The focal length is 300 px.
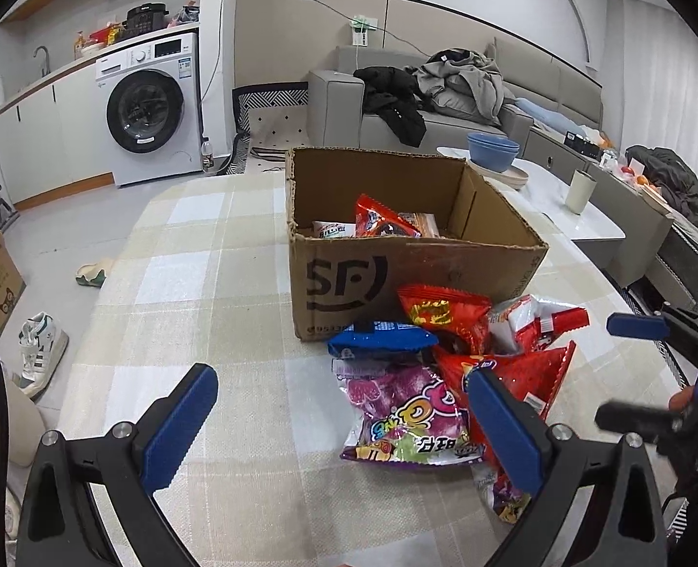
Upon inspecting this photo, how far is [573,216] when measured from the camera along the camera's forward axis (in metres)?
1.087

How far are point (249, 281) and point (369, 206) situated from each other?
18.1 cm

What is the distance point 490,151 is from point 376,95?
1.320 meters

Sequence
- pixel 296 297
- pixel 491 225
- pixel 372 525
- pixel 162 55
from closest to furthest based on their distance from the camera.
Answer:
1. pixel 372 525
2. pixel 296 297
3. pixel 491 225
4. pixel 162 55

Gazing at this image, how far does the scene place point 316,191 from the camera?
41.4 cm

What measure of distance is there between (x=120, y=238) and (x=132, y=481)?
1.885 metres

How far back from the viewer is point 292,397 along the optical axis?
26.9 centimetres

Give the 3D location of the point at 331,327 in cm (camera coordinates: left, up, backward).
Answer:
(1.8, -4.4, -30.2)

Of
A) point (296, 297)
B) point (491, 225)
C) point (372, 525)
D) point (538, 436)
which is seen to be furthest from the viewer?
point (491, 225)

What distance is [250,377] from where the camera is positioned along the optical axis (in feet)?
0.912

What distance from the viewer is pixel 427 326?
0.253m

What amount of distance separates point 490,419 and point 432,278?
0.188 meters

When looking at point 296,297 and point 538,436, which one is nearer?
point 538,436

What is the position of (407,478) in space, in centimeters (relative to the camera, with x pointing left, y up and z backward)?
(-5.0, -16.7, -21.8)

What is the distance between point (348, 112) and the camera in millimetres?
1925

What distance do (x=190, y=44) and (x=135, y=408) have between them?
210.5cm

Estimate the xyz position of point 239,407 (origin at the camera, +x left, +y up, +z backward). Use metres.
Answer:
(0.102, -0.115, -0.253)

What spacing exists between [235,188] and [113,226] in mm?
1588

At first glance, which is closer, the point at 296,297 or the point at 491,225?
the point at 296,297

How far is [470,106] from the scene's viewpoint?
2424 mm

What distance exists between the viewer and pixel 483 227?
389 mm

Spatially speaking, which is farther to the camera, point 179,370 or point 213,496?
point 179,370

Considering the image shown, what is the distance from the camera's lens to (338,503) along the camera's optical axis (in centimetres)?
19.9
